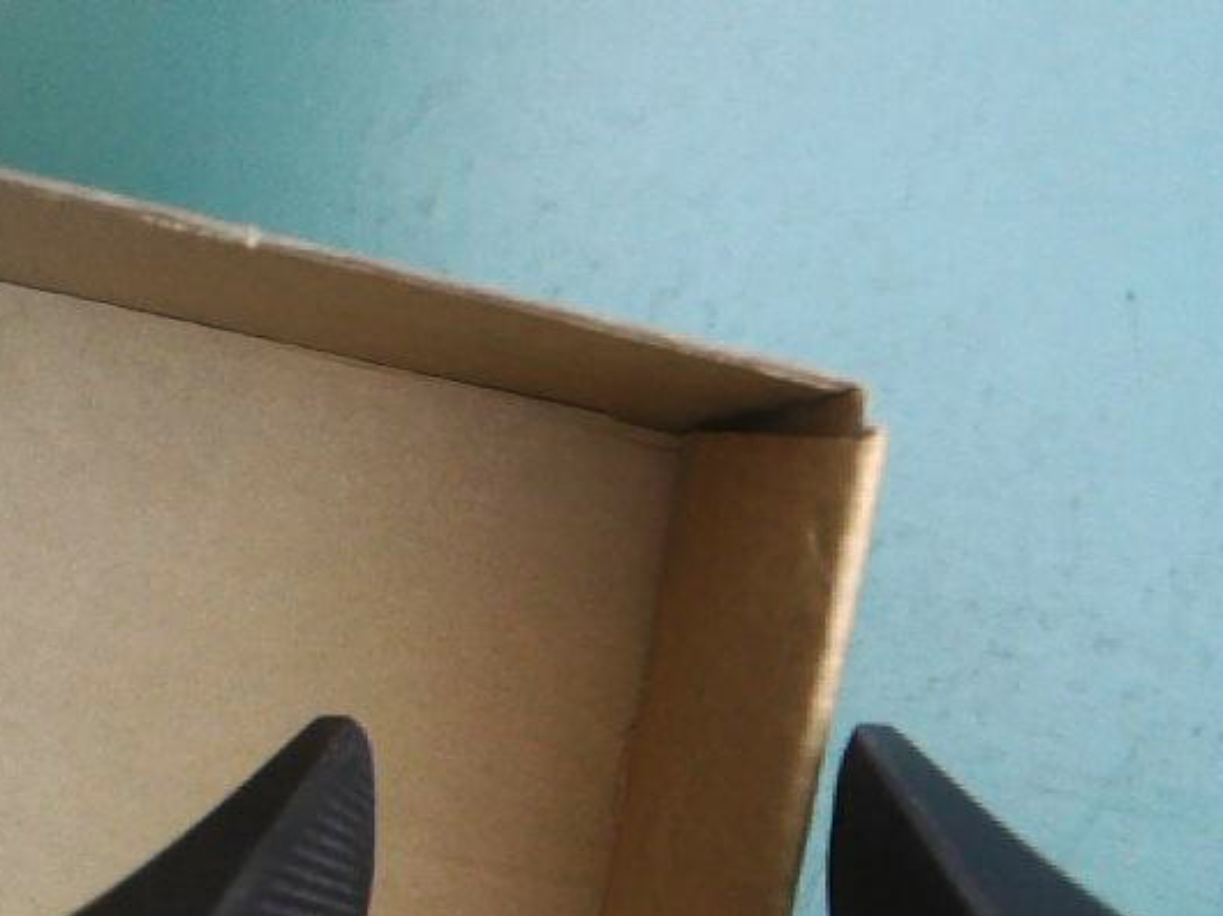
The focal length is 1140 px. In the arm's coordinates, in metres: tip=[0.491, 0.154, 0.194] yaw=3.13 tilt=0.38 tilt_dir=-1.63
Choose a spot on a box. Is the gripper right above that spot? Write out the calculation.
Box: pixel (206, 486)
Spot straight below the gripper: (585, 671)
Offset right in the picture ≈ -0.073 m
Offset up in the picture ≈ 0.034 m
Picture right, in the arm's axes = (cos(yaw), sin(yaw)) = (cos(3.13), sin(3.13)) = (-1.000, 0.012)
Picture up, in the arm's axes = (-sin(yaw), cos(yaw)) = (-0.012, -1.000)
Move = offset right × picture right + offset up × picture up = -0.073 × (-1.000, 0.012) + 0.034 × (-0.012, -1.000) = (0.073, -0.035) m
Goal = tip + move = (0.491, 0.154) + (0.073, -0.035) = (0.564, 0.119) m
Distance to move = √(0.073² + (-0.035)²) = 0.081 m
Lined up (within 0.02 m)? 0.081 ≥ 0.02, so no
